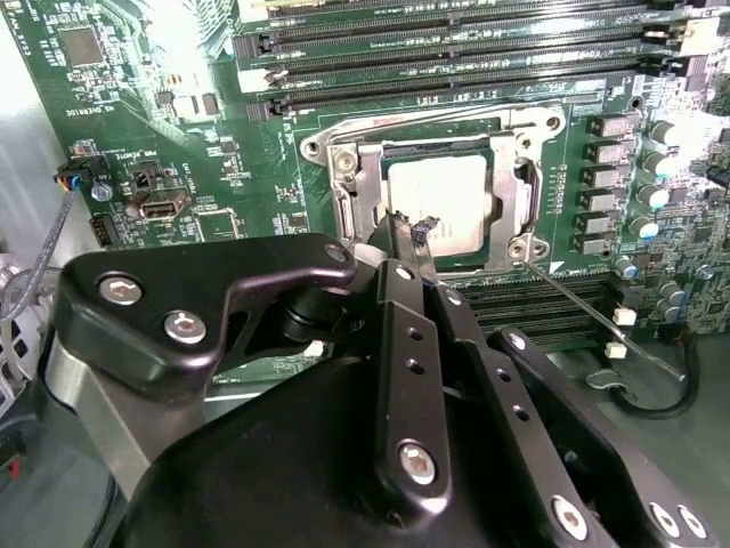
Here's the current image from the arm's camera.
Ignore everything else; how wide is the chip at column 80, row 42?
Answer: 0.012 metres
